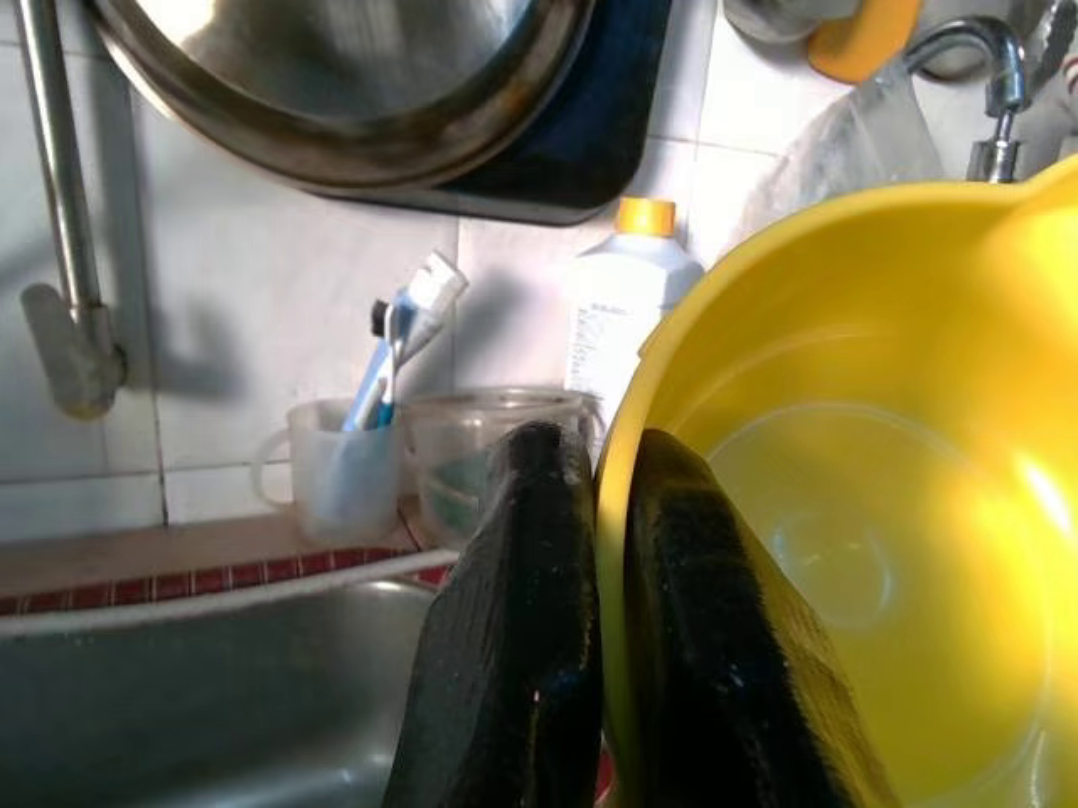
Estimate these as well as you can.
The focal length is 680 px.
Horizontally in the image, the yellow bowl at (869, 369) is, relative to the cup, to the right.
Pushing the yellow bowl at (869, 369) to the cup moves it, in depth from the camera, farther
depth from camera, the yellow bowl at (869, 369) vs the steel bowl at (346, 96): closer
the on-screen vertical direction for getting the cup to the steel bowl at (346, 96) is up
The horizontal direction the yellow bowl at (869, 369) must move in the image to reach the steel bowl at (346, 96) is left.
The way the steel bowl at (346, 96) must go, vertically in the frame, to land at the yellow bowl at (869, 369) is down.
